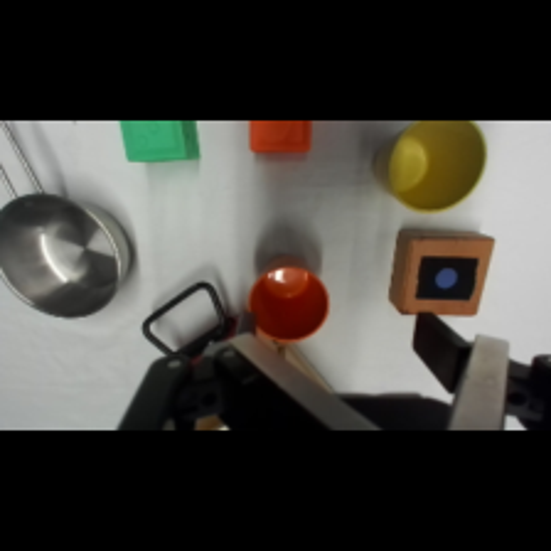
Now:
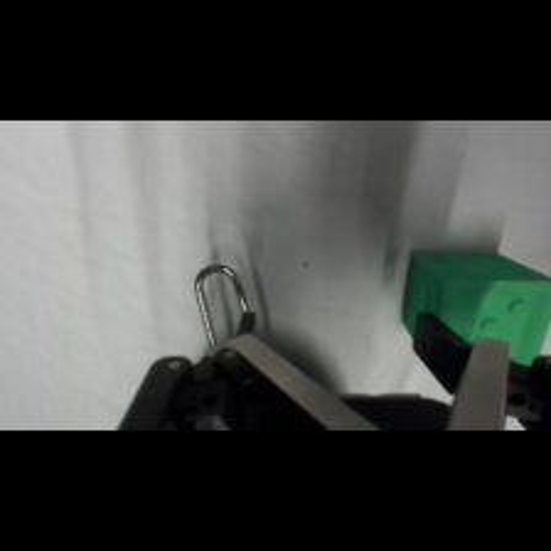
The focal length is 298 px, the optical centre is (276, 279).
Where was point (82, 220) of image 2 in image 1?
out of view
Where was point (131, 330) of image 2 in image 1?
out of view
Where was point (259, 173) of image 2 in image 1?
out of view
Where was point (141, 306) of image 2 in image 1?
out of view
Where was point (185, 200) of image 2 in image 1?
out of view
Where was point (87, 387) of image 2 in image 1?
out of view
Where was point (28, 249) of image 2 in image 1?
out of view
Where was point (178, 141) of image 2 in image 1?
out of view
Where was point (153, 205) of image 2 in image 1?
out of view
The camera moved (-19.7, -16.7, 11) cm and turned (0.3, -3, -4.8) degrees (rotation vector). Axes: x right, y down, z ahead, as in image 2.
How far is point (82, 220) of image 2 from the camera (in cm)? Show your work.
In image 1: out of view, so can't triangulate
Estimated depth ~ 21.1 cm
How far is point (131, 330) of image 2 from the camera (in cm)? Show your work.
In image 1: out of view, so can't triangulate
Estimated depth ~ 23.5 cm
